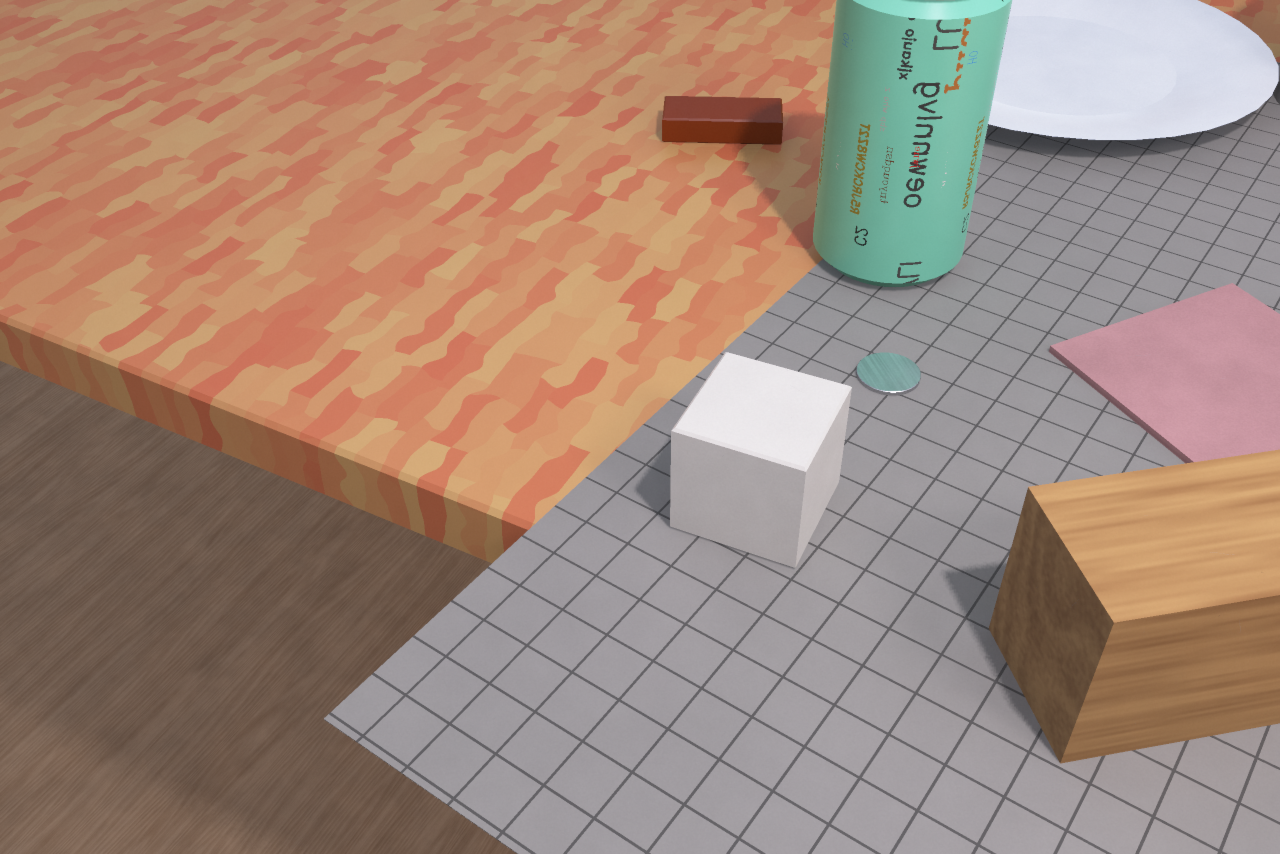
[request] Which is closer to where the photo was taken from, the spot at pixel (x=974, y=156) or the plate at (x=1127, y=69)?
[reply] The spot at pixel (x=974, y=156) is nearer.
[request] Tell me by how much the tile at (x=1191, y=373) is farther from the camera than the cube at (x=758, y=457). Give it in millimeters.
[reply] The tile at (x=1191, y=373) sits 94 mm further back.
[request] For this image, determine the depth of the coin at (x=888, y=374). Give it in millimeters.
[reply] Depth: 469 mm.
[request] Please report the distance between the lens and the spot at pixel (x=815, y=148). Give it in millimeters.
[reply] It's 611 mm away.
